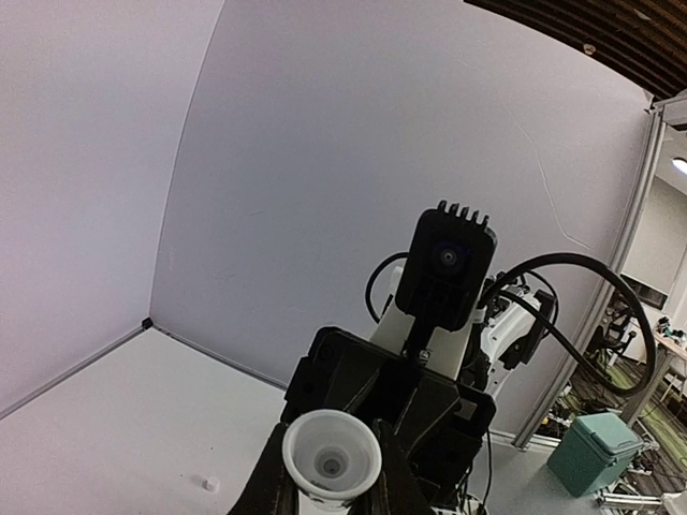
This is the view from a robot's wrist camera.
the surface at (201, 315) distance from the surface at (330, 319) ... 335 mm
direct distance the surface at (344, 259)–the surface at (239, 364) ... 393 mm
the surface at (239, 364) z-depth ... 886 mm
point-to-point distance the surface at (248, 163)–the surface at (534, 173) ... 613 mm
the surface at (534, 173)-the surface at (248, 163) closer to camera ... the surface at (534, 173)
